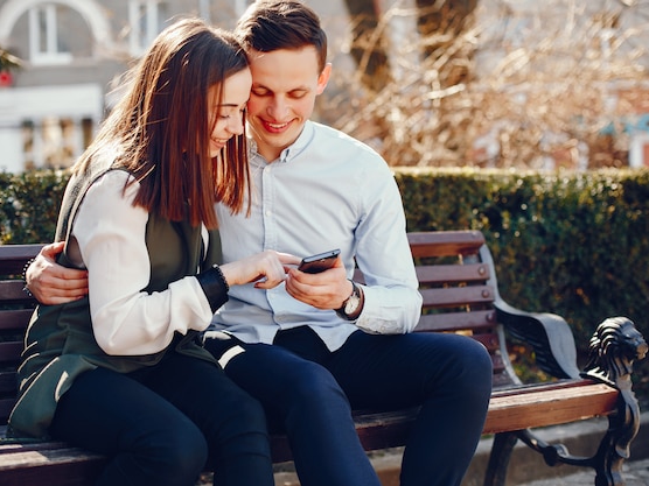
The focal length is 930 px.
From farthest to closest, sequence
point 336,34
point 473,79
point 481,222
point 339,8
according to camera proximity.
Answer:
point 339,8, point 336,34, point 473,79, point 481,222

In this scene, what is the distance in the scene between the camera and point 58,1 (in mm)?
26225

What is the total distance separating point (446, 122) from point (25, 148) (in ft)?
66.0

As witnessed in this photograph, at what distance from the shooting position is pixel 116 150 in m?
2.63

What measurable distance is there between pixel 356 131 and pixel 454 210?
411 centimetres

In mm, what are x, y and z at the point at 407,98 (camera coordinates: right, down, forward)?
(780, -1352, 8712)

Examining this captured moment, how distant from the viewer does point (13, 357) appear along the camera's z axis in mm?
3018

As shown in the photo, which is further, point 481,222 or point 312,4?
point 312,4

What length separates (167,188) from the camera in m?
2.57

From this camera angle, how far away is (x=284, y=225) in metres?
3.09

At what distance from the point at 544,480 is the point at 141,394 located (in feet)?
8.21

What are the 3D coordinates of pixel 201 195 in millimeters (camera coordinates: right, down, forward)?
(-346, -135, 2621)

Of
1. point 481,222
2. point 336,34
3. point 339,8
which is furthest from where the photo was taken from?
point 339,8

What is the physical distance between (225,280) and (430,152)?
6.13 m

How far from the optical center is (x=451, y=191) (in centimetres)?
499

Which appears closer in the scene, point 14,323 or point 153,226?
point 153,226

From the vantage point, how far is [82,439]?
2.41m

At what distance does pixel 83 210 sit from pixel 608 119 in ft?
27.6

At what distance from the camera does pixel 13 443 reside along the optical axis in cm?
250

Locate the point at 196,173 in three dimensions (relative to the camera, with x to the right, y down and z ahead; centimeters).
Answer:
(-36, -20, 262)

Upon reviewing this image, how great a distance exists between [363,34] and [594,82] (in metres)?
2.39

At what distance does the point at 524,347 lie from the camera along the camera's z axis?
555 cm

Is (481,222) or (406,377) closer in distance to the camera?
(406,377)
